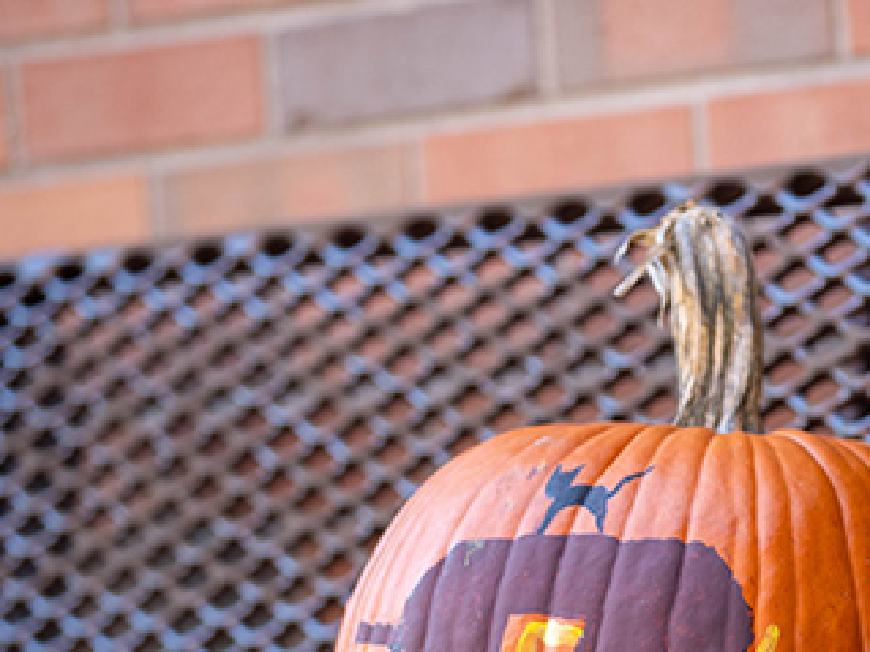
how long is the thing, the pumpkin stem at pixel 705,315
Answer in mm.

Approximately 102 millimeters.

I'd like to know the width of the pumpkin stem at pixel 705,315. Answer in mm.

Approximately 42 millimeters.

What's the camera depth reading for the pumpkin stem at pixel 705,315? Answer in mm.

Approximately 1080 millimeters.

